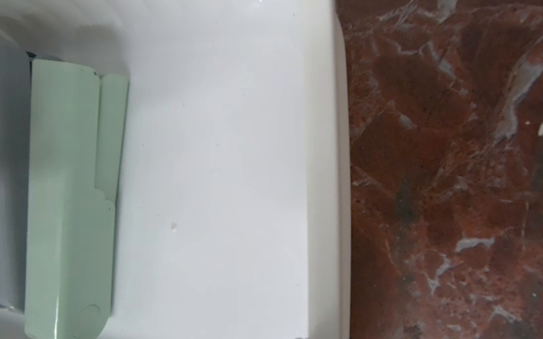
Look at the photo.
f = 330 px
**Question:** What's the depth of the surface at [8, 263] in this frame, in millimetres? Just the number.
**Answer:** 199

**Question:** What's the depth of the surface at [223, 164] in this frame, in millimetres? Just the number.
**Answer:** 170

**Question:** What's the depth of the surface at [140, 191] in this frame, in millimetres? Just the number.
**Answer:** 193

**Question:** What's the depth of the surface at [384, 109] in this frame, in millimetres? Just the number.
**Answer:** 140

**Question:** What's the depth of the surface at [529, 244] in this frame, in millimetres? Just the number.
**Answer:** 116

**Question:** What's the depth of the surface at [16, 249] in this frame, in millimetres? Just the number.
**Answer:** 199

